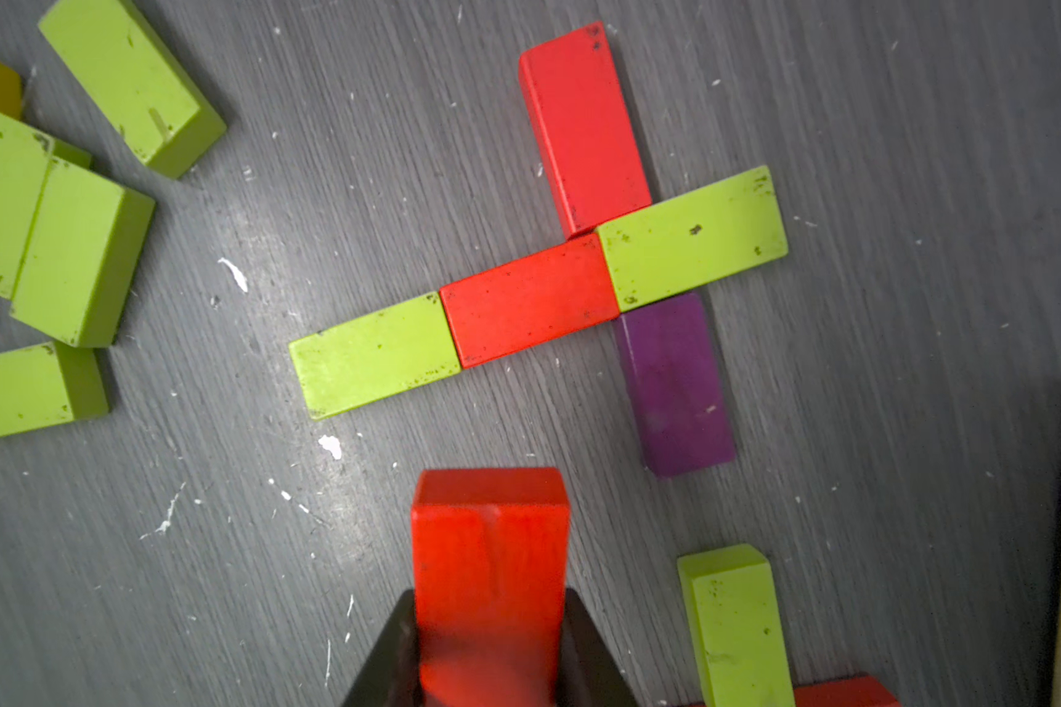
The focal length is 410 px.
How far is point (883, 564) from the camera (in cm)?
16.2
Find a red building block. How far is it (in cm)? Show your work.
Pixel: (571, 88)
Opposite edges: (539, 142), (628, 117)
Apparent size = √((628 − 539)² + (142 − 117)²) = 92 px
Physical size ≈ 3.1 cm
Depth = focal length × physical size / apparent size = 410 × 3.1 / 92 = 13.8 cm
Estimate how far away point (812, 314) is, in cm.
15.6
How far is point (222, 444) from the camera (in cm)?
17.2
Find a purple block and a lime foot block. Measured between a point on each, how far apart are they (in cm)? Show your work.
Purple block: at (665, 347), depth ≈ 14.6 cm
Lime foot block: at (727, 583), depth ≈ 15.1 cm
Offset across the image ≈ 8.4 cm
Depth offset = 15.1 − 14.6 = 0.5 cm
Straight-line distance = √(offset across the image² + depth offset²) = √(8.4² + 0.5²) = 8.4 cm
